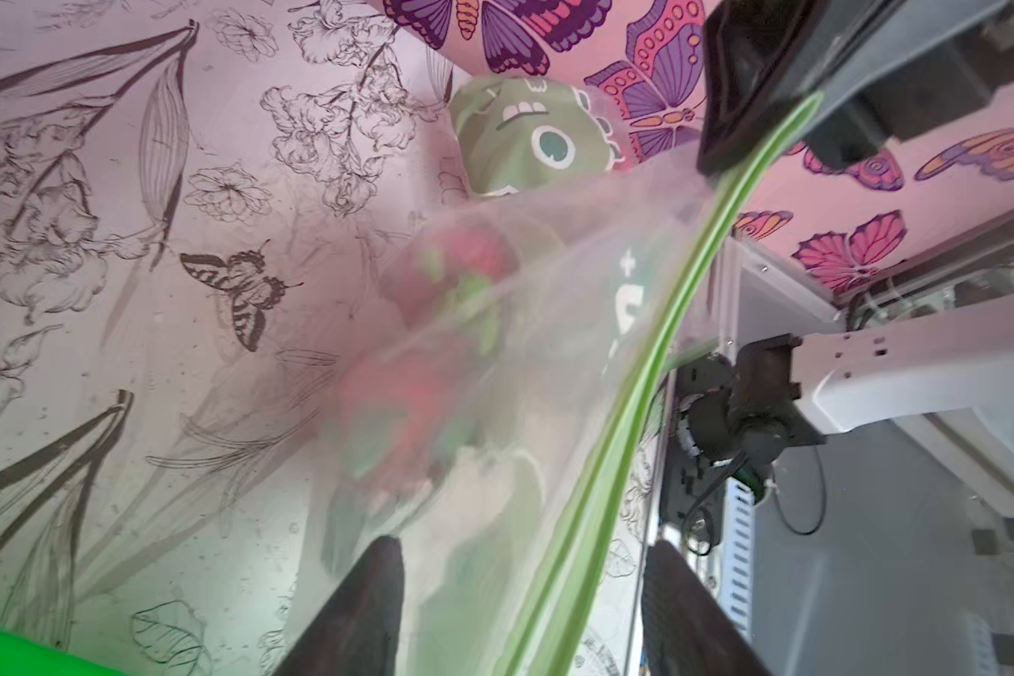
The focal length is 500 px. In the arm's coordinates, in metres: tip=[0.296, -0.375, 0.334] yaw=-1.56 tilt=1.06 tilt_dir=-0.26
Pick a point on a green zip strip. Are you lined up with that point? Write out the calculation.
Green zip strip: at (655, 341)
Going straight down, the gripper lands at: (329, 588)
Error right in the picture ≈ 0.025 m
Error up in the picture ≈ 0.042 m
Picture right, in the arm's axes = (cos(yaw), sin(yaw)) = (cos(-1.56), sin(-1.56)) = (0.011, -1.000)
Picture up, in the arm's axes = (-sin(yaw), cos(yaw)) = (1.000, 0.011)
Move = error right * picture right + error up * picture up = 0.025 * (0.011, -1.000) + 0.042 * (1.000, 0.011) = (0.042, -0.025) m
Target = tip + move = (0.296, -0.375) + (0.042, -0.025) = (0.338, -0.400) m
Distance to move = sqrt(0.042^2 + (-0.025)^2) = 0.049 m
Lined up (within 0.02 m)? 0.049 >= 0.02, so no
